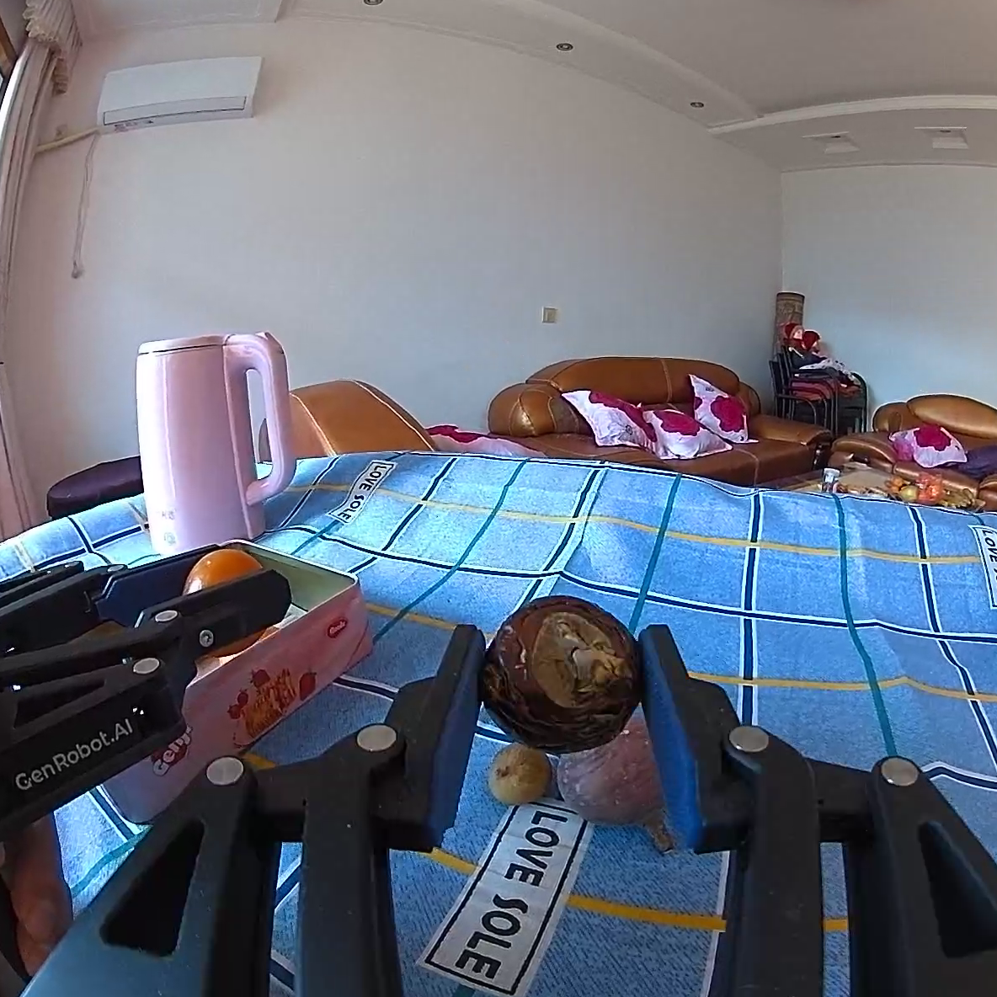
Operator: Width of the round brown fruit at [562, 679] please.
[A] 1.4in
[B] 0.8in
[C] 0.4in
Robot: A
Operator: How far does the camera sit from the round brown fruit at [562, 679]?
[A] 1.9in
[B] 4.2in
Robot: B
